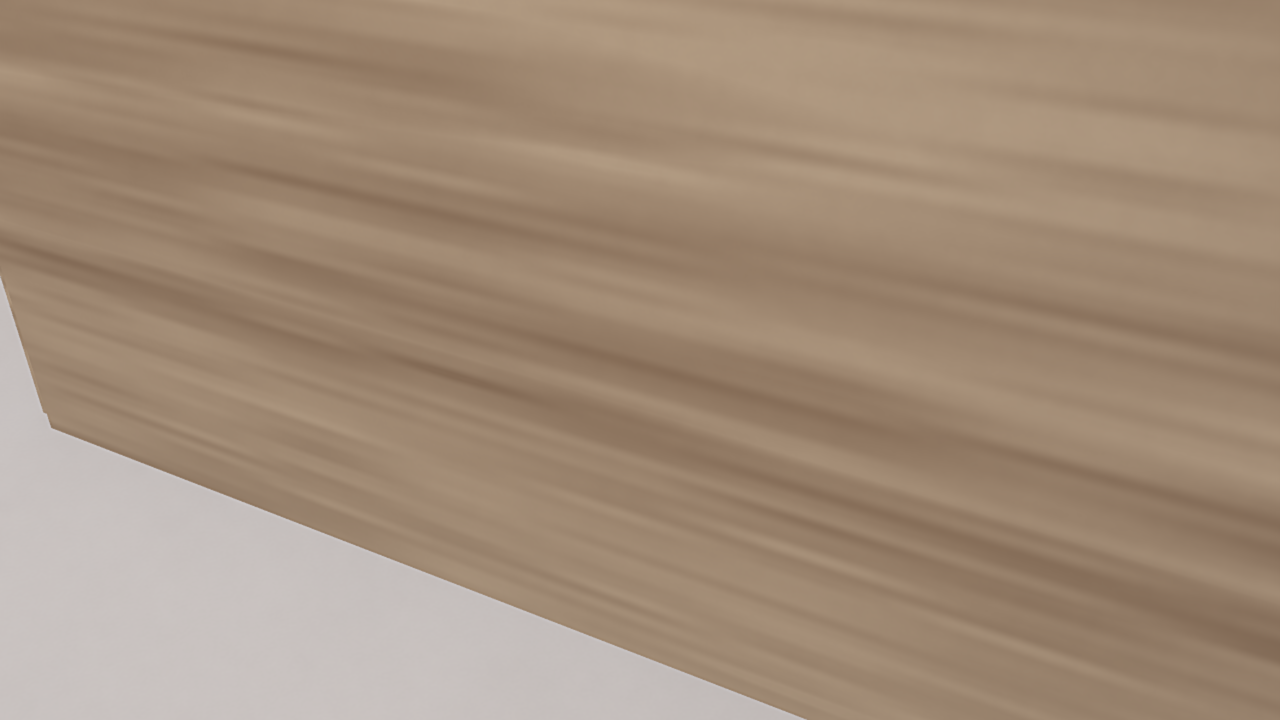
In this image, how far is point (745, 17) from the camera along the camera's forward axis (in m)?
0.14

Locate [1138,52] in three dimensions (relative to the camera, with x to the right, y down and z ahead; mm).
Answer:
(52, -32, 118)

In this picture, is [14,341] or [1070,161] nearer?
[1070,161]

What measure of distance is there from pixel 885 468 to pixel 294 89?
0.348 ft

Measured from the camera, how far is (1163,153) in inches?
4.79

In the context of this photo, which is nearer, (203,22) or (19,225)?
(203,22)

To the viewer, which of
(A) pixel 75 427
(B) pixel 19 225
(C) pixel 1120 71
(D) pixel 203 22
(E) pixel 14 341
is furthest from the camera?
(E) pixel 14 341

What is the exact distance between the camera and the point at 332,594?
213 mm

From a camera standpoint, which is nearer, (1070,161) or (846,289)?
(1070,161)

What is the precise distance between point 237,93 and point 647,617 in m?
0.11

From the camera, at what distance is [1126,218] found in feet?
0.41

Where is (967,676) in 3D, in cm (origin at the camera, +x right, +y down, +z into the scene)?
(4.8, 4.6, 16.7)

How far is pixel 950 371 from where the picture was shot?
0.14 m

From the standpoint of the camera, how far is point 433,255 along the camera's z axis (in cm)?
17.9

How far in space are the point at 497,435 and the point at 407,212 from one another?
4.0cm

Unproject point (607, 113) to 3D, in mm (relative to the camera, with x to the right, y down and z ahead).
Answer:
(-4, -33, 152)

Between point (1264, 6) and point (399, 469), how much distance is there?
0.15 metres

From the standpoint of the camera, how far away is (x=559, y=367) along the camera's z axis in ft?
0.58

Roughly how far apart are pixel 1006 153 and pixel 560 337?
7.3 cm

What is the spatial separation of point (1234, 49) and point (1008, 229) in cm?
3.0

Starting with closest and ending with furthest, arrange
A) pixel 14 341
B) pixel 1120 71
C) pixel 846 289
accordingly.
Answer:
pixel 1120 71 → pixel 846 289 → pixel 14 341

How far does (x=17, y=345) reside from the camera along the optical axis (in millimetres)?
294

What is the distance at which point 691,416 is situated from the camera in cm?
16.9
